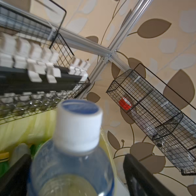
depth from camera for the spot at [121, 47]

0.576 m

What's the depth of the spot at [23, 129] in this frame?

0.289 m

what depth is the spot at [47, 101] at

0.196 m

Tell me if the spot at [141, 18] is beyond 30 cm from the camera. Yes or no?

yes

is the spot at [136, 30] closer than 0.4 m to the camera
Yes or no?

no

